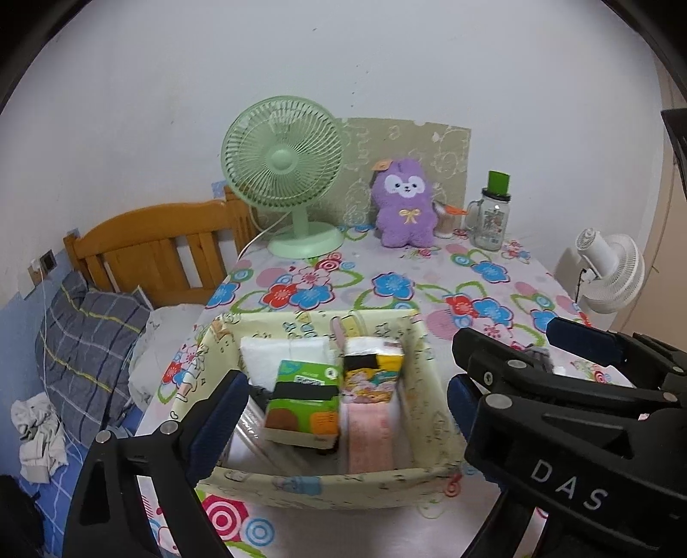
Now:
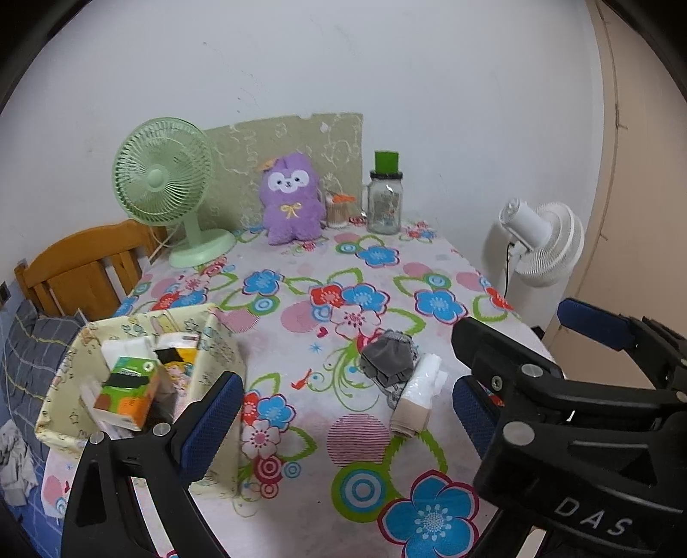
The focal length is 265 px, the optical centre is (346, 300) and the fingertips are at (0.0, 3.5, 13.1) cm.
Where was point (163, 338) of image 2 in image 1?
[353, 342]
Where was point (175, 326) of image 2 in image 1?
[362, 330]
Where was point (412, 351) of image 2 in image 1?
[550, 363]
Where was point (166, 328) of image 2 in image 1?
[350, 330]
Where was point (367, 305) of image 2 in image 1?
[497, 319]
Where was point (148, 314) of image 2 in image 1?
[328, 313]
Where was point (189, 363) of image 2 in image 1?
[385, 371]
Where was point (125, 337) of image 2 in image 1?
[284, 336]
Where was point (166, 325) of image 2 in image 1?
[350, 328]
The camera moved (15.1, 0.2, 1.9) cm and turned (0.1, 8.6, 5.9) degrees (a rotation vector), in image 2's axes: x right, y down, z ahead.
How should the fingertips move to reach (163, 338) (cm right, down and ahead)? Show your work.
Same point in image 1: (353, 342)
Lens distortion: too large to triangulate
Depth ≈ 20.7 cm
Right of the camera ≈ -17.4 cm
Down from the camera ≈ 3.7 cm
Offset = (right, down, depth) − fingertips = (-17.4, 3.7, 20.7) − (0.0, 3.5, 13.1) = (-17.4, 0.2, 7.6) cm
Between the fingers? no
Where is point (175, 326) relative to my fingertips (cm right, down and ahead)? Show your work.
Same point in image 1: (362, 330)
Lens distortion: too large to triangulate
Depth ≈ 22.2 cm
Right of the camera ≈ -16.8 cm
Down from the camera ≈ 2.6 cm
Offset = (right, down, depth) − fingertips = (-16.8, 2.6, 22.2) − (0.0, 3.5, 13.1) = (-16.8, -0.9, 9.1) cm
Between the fingers? no
